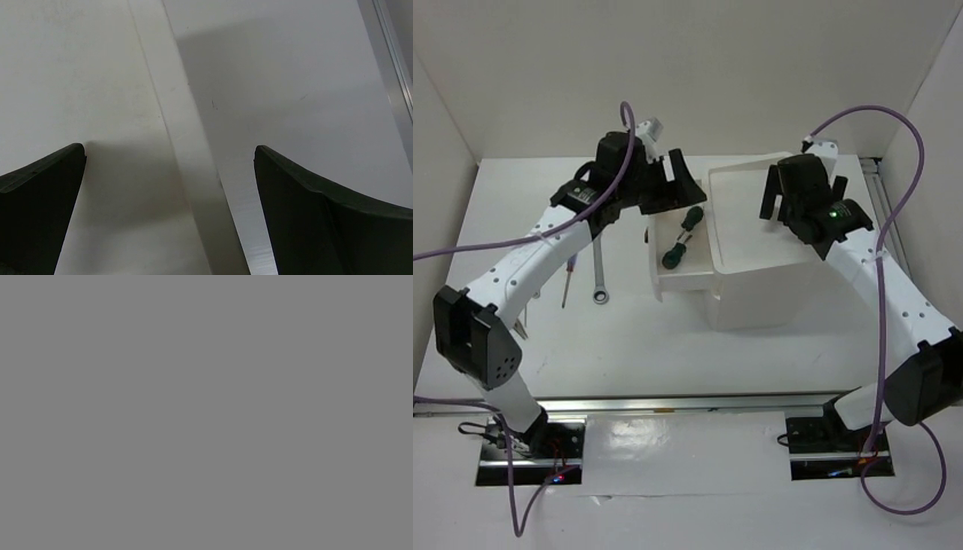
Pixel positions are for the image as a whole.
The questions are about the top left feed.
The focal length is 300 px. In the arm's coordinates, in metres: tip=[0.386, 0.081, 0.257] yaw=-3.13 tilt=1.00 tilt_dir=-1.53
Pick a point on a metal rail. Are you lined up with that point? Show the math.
Metal rail: pixel (383, 34)
Spot straight below the gripper: (169, 151)
Error right in the image ≈ 0.293 m
Error up in the image ≈ 0.174 m
Image right, in the arm's axes = (cos(yaw), sin(yaw)) = (cos(-3.13), sin(-3.13)) = (-1.000, -0.012)
Image up, in the arm's axes = (-sin(yaw), cos(yaw)) = (0.012, -1.000)
Move = error right × image right + error up × image up = 0.293 × (-1.000, -0.012) + 0.174 × (0.012, -1.000) = (-0.291, -0.178) m
Goal = tip + move = (0.386, 0.081) + (-0.291, -0.178) = (0.095, -0.097) m
Length of the move = √((-0.291)² + (-0.178)²) = 0.341 m
Lined up (within 0.02 m)? 0.341 ≥ 0.02, so no
